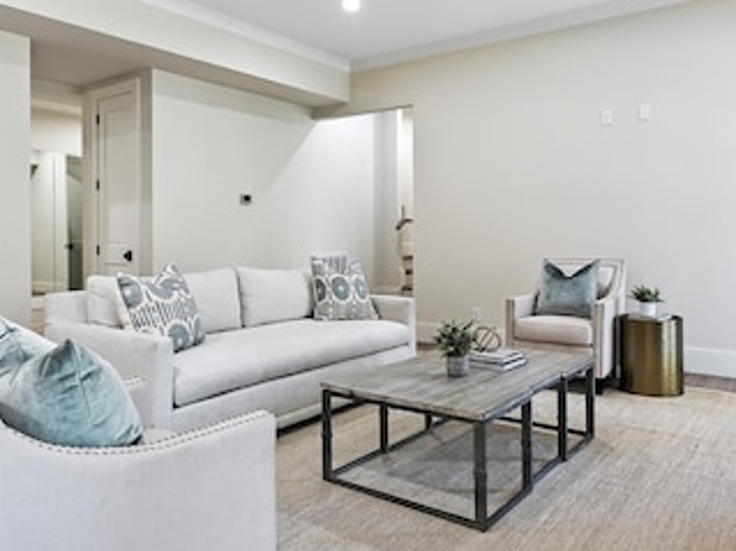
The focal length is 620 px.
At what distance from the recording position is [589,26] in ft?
15.8

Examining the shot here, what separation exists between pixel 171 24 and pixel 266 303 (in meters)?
2.27

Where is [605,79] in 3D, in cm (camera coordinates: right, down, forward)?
(188, -156, 476)

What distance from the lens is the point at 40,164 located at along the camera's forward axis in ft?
28.4

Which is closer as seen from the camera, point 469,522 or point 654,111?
point 469,522

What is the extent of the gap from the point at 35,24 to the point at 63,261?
5.76m

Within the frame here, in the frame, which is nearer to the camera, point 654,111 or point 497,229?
point 654,111

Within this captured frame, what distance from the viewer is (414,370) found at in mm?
2906

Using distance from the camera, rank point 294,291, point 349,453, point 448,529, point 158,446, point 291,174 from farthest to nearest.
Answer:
point 291,174
point 294,291
point 349,453
point 448,529
point 158,446

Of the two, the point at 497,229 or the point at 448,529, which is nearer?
the point at 448,529

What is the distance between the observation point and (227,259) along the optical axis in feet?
19.1

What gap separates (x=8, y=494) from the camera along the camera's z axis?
1.13 m

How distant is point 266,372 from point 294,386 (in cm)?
22

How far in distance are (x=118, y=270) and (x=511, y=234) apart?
352 centimetres

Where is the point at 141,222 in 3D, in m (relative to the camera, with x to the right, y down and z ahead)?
(-1.95, -0.47, 5.32)

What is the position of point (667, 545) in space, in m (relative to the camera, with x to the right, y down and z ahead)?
(1.02, 0.91, 2.15)

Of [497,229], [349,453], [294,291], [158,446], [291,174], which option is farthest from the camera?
[291,174]

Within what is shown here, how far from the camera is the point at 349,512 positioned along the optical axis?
241 centimetres

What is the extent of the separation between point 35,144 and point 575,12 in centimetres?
704

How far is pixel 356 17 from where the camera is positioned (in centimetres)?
492

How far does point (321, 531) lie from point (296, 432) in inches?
44.4

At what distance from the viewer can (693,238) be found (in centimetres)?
450

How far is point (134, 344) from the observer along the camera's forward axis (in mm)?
2698
